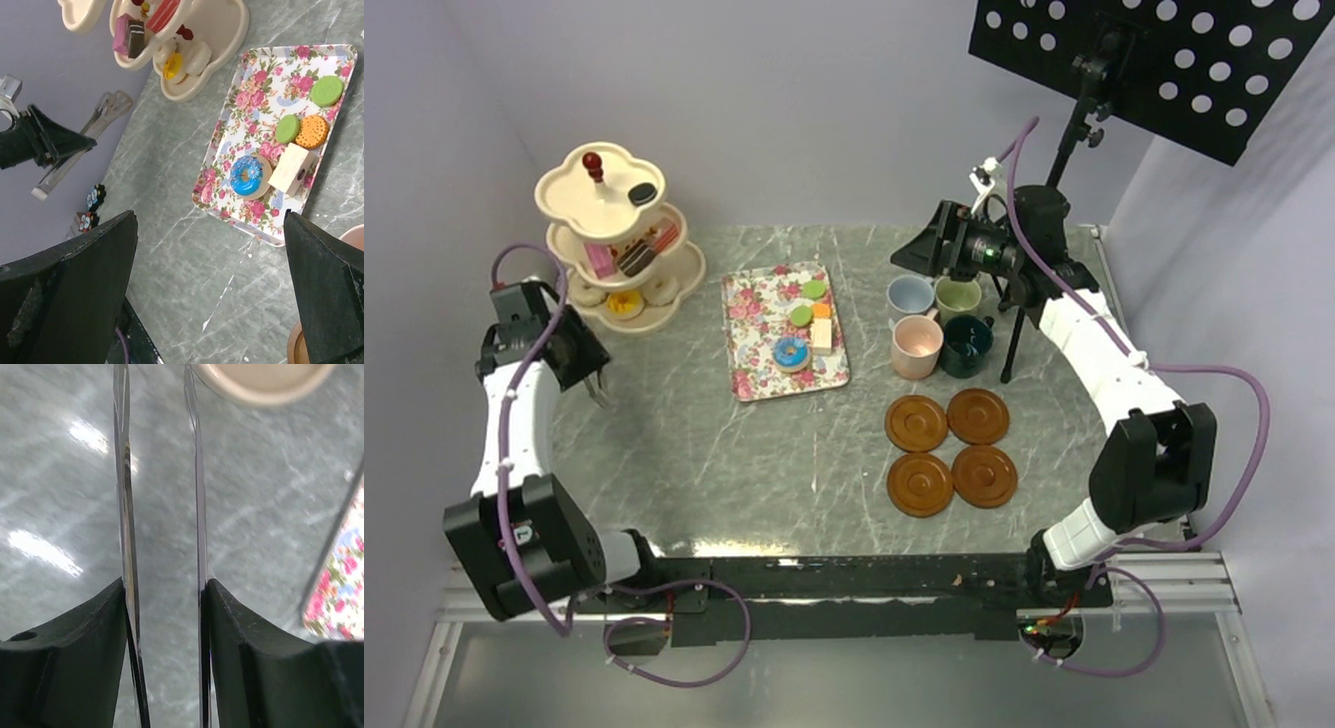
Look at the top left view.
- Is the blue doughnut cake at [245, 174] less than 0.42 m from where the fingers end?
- Yes
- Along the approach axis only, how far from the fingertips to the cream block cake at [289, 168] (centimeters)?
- About 19 cm
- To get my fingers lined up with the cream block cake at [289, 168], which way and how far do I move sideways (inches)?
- Right 4 in
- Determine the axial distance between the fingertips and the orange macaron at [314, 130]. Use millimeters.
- About 235 mm
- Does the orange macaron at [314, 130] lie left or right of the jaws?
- Right
